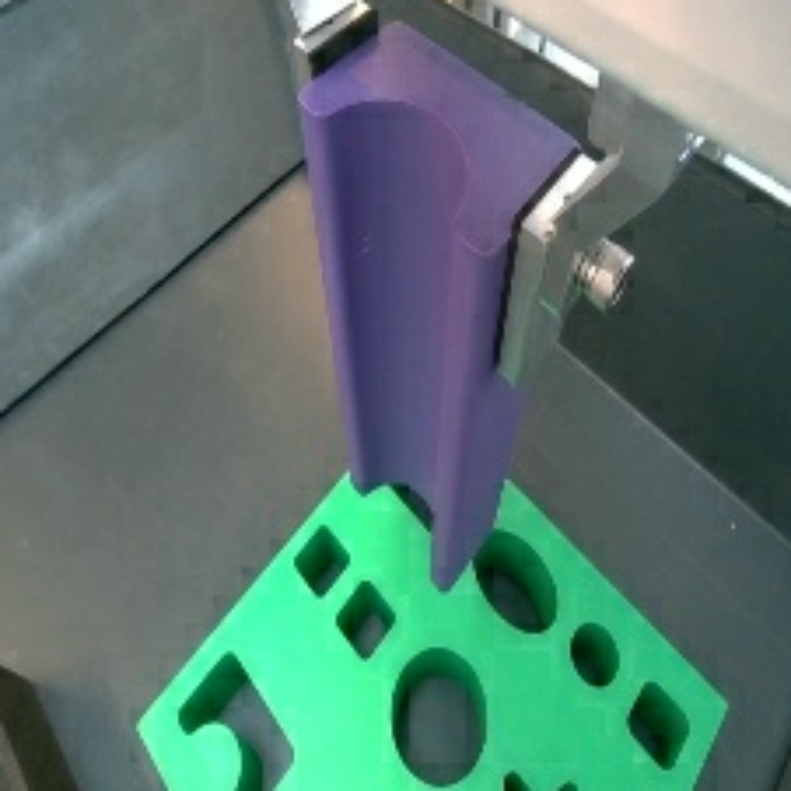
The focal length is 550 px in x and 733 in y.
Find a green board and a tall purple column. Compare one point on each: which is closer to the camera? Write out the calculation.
Green board: pixel (586, 712), depth ≈ 28.8 cm
Tall purple column: pixel (425, 169), depth ≈ 13.2 cm
Compare the depths: 13.2 < 28.8
Closer: tall purple column
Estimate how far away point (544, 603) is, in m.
0.341
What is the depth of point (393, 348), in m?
0.178
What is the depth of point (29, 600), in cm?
37.9
